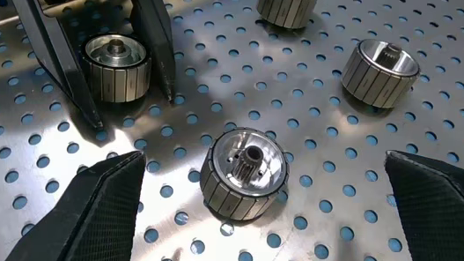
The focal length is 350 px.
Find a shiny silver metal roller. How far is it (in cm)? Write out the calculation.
Position in the image: (381, 71)
Edges: (351, 55), (406, 91)
Size in the image = √((406 - 351)² + (91 - 55)²) = 66 px
True size ≈ 3.5 cm
Distance = focal length × true size / size in the image = 350 × 3.5 / 66 = 18.6 cm
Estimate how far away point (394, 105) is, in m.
0.19
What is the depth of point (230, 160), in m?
0.14
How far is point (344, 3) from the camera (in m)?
0.25
